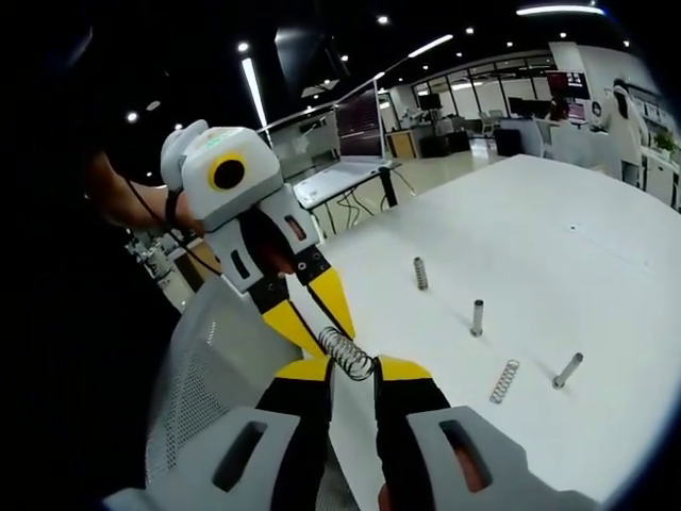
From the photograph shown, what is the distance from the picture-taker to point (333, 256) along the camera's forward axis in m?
0.554

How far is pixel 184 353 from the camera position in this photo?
0.636ft

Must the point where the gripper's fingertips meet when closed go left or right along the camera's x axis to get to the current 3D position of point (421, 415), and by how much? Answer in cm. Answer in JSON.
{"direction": "right", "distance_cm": 1.9}

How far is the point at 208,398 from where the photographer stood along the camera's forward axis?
7.36 inches

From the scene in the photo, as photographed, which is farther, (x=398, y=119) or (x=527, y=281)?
(x=398, y=119)

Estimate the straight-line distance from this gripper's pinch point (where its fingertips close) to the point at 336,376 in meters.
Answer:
0.175

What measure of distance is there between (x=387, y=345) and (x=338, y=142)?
0.774 metres

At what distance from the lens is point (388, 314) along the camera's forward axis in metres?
0.335

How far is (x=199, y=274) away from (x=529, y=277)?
2.570 metres

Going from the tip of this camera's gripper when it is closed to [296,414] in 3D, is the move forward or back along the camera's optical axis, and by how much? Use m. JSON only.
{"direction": "back", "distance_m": 0.065}

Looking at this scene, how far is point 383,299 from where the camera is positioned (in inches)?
14.50

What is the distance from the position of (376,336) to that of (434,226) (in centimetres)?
32.1

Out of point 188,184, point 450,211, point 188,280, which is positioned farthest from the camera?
point 188,280

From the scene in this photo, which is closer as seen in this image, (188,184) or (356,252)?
(188,184)

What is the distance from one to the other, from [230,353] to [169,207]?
211 mm

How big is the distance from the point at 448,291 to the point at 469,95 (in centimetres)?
622.7

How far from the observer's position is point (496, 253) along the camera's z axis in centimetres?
34.9

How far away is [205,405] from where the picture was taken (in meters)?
0.177

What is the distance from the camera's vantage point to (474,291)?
306 millimetres

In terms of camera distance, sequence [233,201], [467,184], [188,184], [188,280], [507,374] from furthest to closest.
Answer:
[188,280], [467,184], [507,374], [233,201], [188,184]

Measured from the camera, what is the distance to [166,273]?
376.0 centimetres

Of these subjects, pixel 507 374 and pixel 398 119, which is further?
pixel 398 119

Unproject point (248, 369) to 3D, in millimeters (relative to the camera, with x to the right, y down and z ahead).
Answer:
(-144, 157, 273)

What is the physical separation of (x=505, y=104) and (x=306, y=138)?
535.6 centimetres

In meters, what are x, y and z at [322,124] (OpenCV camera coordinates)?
(-0.710, -3.735, 5.349)

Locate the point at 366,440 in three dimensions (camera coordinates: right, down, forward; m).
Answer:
(0.019, 0.194, 0.185)

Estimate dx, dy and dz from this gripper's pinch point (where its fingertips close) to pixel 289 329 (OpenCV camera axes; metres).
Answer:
(-0.041, -0.019, 0.007)
